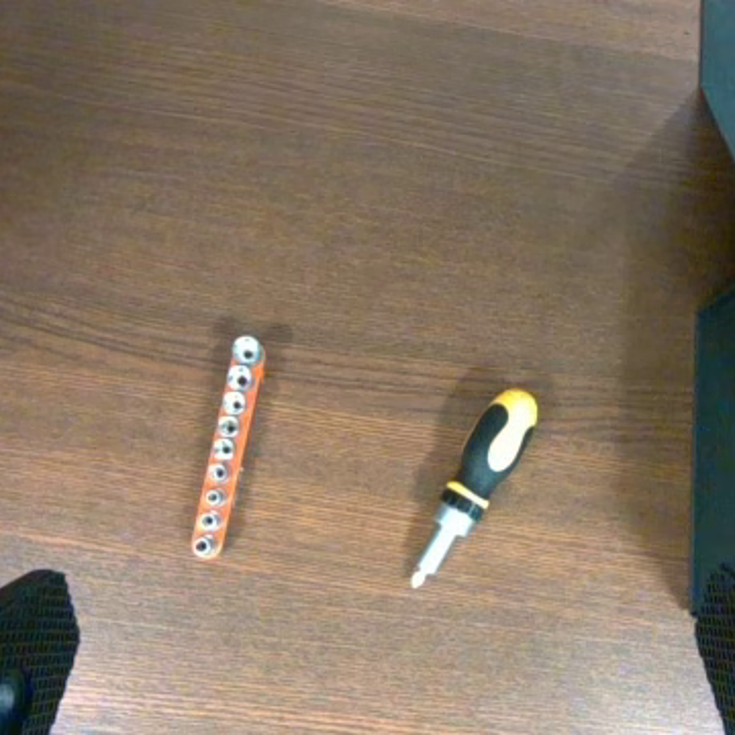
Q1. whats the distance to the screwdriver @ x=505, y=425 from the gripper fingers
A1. ~26.6 centimeters

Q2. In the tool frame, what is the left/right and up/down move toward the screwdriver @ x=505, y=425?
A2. 6.1 centimeters right; 11.1 centimeters down

